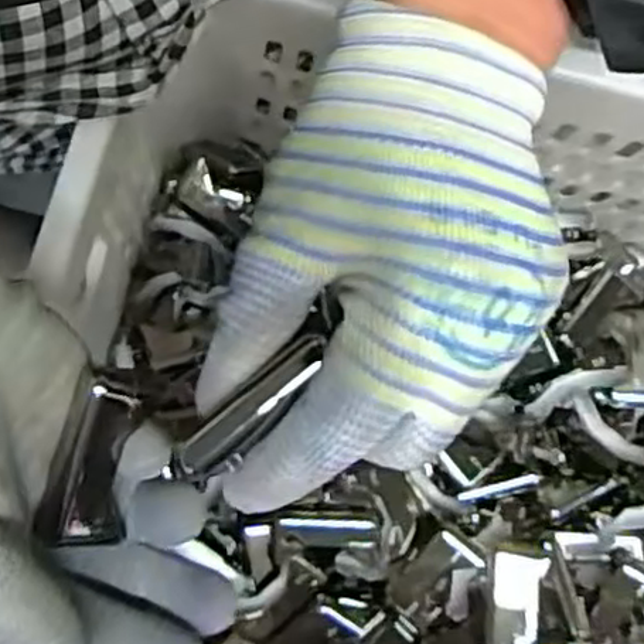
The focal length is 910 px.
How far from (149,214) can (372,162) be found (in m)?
0.321

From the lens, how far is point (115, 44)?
33.3 centimetres

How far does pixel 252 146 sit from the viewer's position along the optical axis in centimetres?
57.8

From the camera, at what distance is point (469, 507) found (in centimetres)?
53.2

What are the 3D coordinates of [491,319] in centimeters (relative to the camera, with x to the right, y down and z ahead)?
(4.2, -0.2, 24.2)

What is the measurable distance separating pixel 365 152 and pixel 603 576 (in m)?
0.383

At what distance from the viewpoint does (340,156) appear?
25.3 cm

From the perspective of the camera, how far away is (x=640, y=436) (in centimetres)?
54.6

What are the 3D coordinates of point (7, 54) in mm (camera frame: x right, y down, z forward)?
(-114, -97, 311)

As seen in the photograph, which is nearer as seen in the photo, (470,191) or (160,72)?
(470,191)

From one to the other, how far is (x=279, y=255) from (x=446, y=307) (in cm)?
5.1

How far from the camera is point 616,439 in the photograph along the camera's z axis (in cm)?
52.8

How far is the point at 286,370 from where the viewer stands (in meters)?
0.266

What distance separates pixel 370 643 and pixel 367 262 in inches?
13.40

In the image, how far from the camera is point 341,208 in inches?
9.75

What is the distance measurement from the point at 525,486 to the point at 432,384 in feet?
1.033

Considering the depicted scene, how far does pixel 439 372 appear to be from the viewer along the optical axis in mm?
247

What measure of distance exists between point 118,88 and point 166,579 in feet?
0.636

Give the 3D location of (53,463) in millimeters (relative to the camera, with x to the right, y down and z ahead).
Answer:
(-86, 45, 285)
